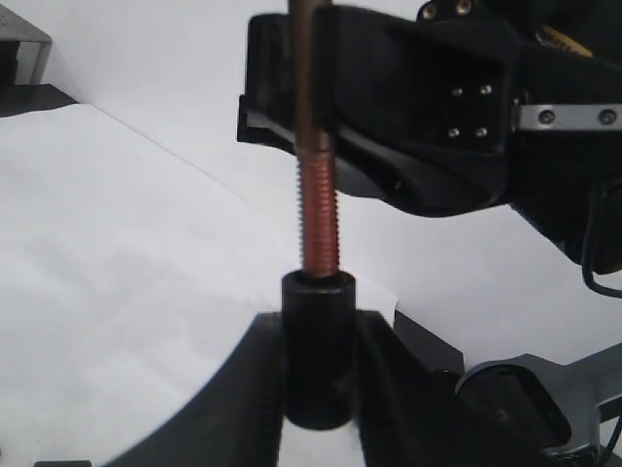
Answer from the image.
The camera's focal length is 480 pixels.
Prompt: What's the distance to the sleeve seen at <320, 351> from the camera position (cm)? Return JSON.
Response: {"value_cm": 10}

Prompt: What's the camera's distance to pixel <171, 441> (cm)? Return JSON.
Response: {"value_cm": 7}

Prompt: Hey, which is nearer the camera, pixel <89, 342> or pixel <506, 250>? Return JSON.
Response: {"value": "pixel <89, 342>"}

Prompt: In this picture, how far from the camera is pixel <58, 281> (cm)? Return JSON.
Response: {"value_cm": 44}

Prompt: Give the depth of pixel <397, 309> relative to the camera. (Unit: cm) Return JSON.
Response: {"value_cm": 77}

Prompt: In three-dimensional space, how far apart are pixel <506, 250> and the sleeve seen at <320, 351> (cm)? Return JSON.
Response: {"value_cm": 65}

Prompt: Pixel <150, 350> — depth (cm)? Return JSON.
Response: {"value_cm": 43}

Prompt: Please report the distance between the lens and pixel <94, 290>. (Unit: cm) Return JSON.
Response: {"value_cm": 46}

